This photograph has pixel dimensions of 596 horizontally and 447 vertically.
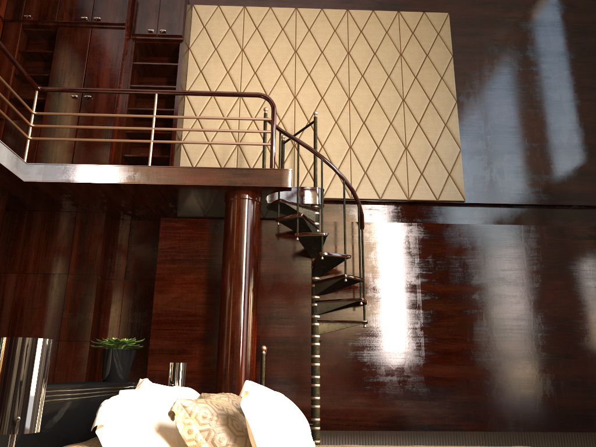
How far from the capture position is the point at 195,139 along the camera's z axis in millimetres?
5518

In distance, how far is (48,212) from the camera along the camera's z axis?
16.3ft

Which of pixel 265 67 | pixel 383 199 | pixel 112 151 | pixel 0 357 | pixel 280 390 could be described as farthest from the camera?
pixel 265 67

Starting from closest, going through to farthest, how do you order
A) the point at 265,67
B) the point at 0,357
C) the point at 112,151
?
the point at 0,357, the point at 112,151, the point at 265,67

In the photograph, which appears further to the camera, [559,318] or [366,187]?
[366,187]

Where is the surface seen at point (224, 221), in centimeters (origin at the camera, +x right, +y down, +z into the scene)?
(-62, -2, 438)

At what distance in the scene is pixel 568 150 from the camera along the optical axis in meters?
5.67

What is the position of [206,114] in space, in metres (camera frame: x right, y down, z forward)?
(-0.99, -1.18, 5.60)

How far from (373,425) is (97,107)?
393 cm

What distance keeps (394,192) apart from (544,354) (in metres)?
2.07

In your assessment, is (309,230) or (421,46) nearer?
(309,230)

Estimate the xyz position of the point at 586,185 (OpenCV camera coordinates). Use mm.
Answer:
(3112, -411, 5558)

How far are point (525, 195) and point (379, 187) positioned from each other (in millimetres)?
1564

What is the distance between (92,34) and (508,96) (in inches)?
180

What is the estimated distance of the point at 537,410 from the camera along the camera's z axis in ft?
14.2

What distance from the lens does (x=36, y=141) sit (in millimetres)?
4981

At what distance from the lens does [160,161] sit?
209 inches

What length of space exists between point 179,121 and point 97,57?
1.03 metres

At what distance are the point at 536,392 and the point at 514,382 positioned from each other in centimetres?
20

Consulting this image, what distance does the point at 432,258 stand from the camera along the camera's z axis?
183 inches

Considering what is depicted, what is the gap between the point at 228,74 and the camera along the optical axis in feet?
18.9

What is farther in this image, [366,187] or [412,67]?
[412,67]

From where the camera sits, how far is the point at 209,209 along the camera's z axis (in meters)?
4.87
